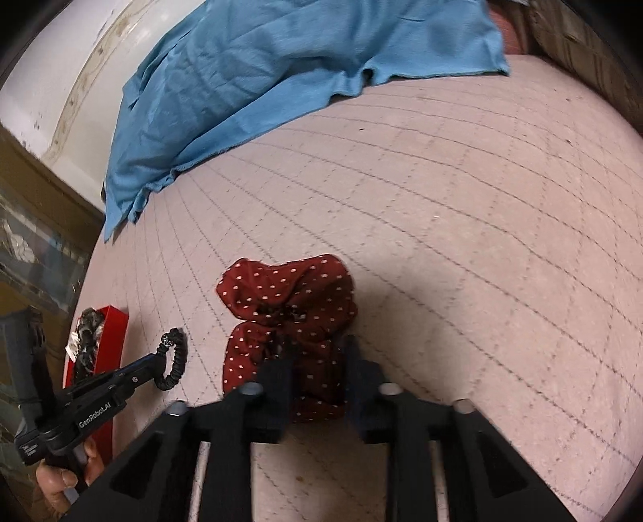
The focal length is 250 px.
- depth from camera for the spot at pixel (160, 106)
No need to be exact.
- It's 32 cm away.
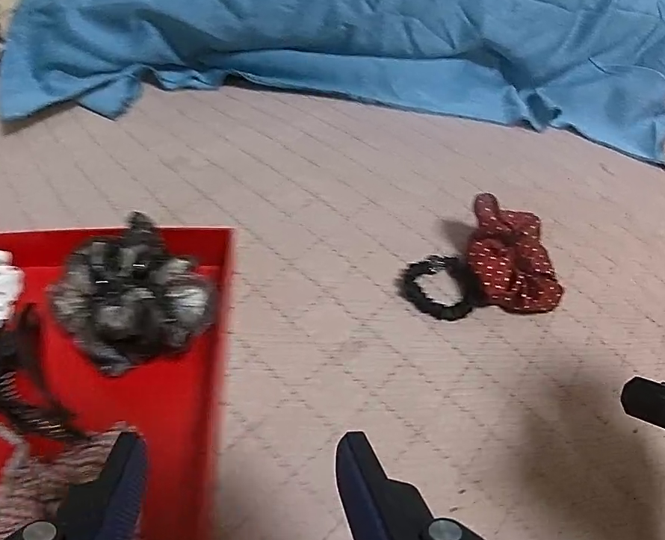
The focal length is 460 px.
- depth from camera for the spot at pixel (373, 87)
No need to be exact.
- It's 53 cm away.
